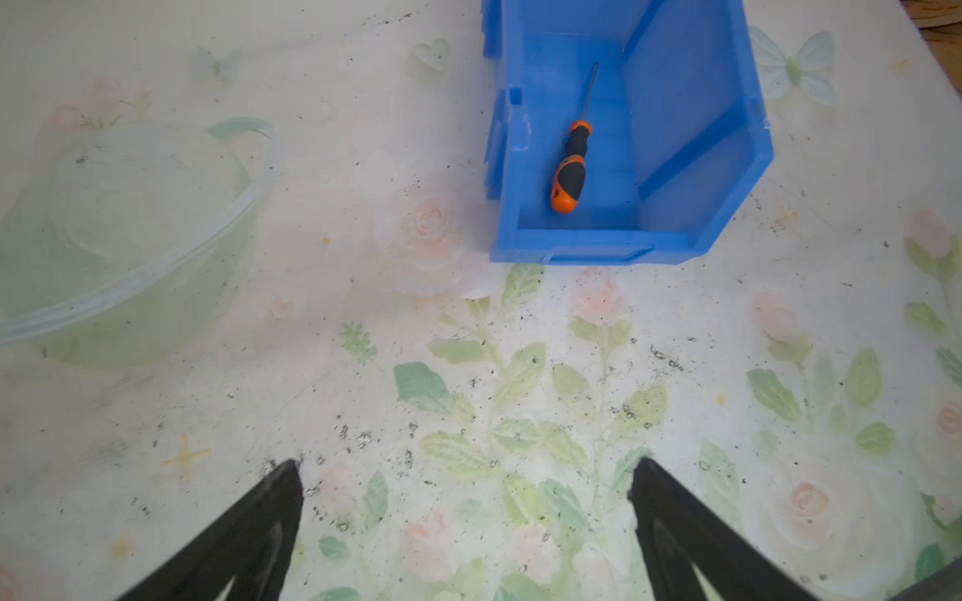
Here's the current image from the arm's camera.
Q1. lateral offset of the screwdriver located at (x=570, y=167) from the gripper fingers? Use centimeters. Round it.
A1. 9 to the right

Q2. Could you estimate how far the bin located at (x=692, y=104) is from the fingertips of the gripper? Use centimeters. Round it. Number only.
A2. 29

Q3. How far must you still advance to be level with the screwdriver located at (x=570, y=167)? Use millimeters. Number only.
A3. 236

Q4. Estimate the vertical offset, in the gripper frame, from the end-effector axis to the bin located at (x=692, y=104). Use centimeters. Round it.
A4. 9 up

